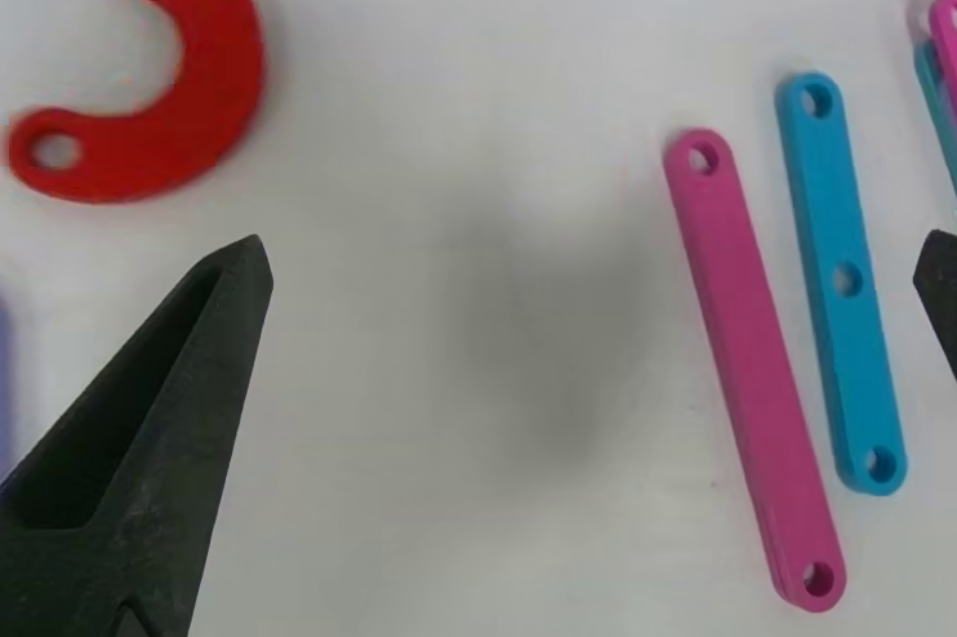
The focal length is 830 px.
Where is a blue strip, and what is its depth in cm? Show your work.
Position in the image: (863, 414)
Edge pixels: (806, 74), (876, 494)
Span in pixels = √((876 − 806)² + (494 − 74)²) = 426 px
True span ≈ 11.4 cm
Depth = focal length × true span / span in pixels = 830 × 11.4 / 426 = 22.2 cm
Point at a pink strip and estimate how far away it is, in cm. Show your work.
Position in the image: (731, 285)
Edge pixels: (689, 133), (819, 611)
Span in pixels = √((819 − 689)² + (611 − 133)²) = 495 px
True span ≈ 12.6 cm
Depth = focal length × true span / span in pixels = 830 × 12.6 / 495 = 21.1 cm
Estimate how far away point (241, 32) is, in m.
0.187
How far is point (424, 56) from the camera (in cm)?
20.7
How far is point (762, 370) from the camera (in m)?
0.212
